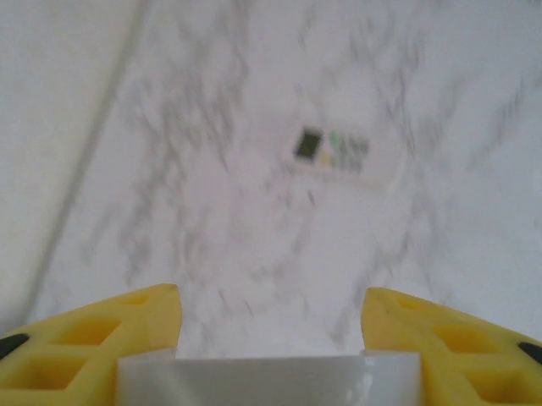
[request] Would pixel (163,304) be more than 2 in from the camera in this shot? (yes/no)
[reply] yes
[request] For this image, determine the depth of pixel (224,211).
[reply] About 0.408 m from the camera.
